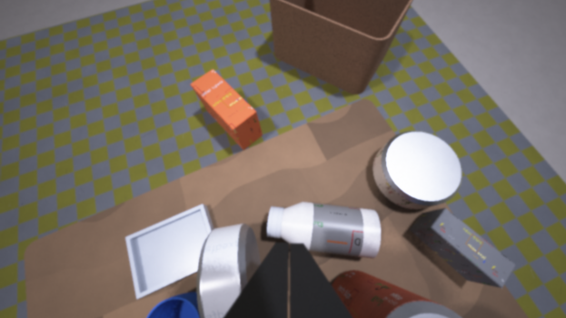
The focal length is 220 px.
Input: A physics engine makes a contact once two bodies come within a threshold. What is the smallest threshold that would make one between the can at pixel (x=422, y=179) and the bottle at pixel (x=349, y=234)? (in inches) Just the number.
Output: 1.2
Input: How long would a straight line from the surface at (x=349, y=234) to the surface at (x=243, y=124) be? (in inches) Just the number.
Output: 6.0
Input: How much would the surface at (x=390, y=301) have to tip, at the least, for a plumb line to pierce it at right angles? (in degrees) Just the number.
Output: 90
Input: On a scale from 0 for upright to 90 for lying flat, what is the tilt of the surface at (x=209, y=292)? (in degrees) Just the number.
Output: 85
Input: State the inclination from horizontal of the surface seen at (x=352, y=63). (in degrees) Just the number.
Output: 90
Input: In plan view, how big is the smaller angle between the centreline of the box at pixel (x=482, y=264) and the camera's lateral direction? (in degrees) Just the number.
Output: 46
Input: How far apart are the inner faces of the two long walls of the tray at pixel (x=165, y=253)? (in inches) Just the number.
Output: 2.2
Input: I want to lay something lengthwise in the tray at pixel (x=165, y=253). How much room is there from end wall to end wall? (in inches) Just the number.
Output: 3.0
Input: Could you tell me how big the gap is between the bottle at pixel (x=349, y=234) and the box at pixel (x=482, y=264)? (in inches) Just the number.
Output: 1.9
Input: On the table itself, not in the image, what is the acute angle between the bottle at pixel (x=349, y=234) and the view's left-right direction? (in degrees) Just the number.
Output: 7
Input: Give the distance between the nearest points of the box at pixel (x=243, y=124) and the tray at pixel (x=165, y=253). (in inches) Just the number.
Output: 3.1
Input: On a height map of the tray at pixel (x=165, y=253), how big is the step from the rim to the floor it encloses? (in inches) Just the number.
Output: 0.3
